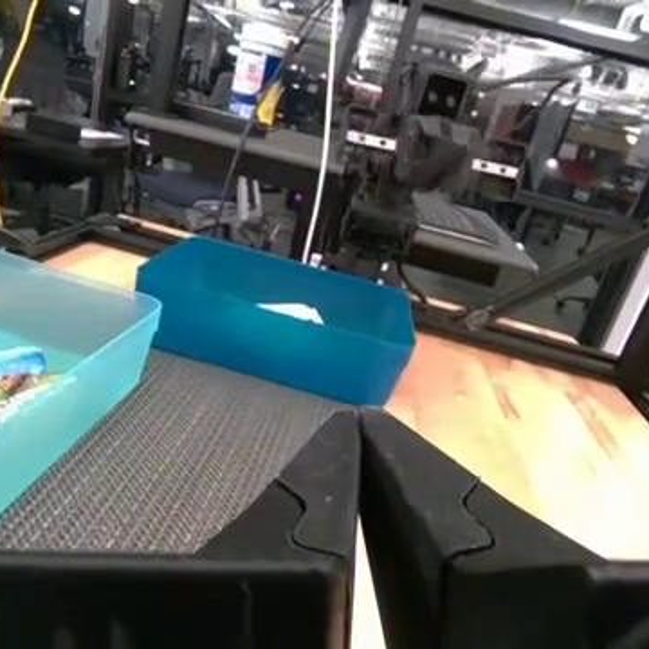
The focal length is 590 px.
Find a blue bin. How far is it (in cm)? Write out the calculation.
Pixel: (338, 359)
Edges: (138, 279), (409, 356)
Size in pixels = √((409 - 138)² + (356 - 279)²) = 282 px
True size ≈ 25.1 cm
Distance from the camera = focal length · true size / size in pixels = 590 · 25.1 / 282 = 52.5 cm
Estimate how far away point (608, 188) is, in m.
3.363
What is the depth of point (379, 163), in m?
0.588
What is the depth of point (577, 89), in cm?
321.7
